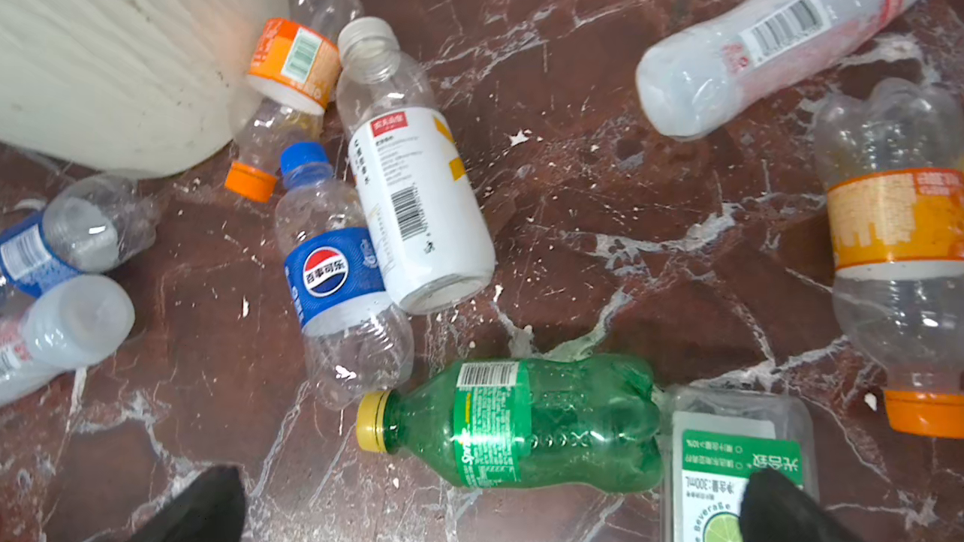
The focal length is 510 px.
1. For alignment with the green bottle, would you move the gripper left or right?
right
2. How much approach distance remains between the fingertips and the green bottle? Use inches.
4.5 inches
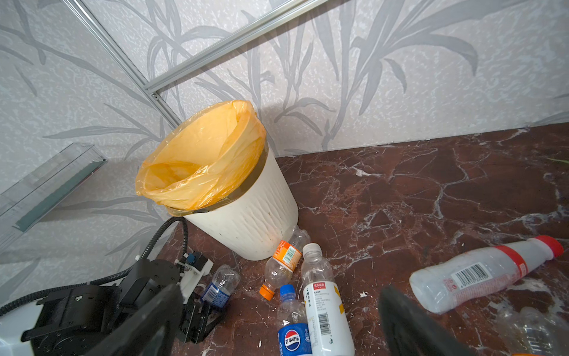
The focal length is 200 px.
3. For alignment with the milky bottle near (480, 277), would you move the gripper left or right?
right
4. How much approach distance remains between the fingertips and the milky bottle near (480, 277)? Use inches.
5.3 inches
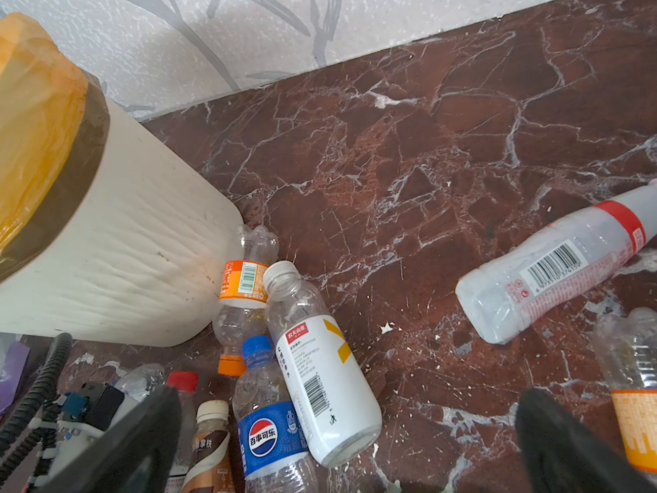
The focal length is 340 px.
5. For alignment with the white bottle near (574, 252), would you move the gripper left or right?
right
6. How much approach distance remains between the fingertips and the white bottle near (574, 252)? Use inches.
6.2 inches
